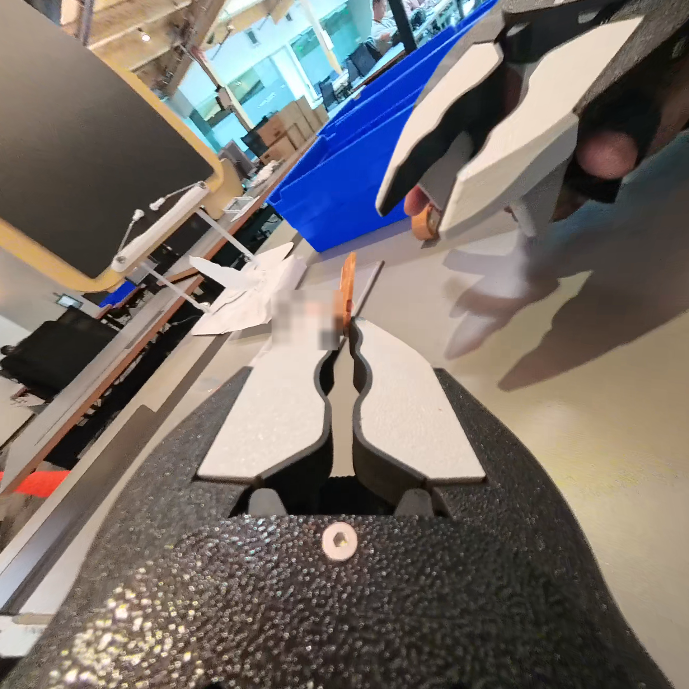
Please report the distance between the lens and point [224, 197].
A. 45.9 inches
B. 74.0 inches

B

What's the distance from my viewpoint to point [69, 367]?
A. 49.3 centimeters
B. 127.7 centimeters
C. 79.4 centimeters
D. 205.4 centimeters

D

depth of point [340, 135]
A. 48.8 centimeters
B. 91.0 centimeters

A

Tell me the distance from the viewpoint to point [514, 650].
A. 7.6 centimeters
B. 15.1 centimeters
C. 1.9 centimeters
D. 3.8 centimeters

D

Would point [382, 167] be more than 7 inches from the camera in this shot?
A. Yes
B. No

A

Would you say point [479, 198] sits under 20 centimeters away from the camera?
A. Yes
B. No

A

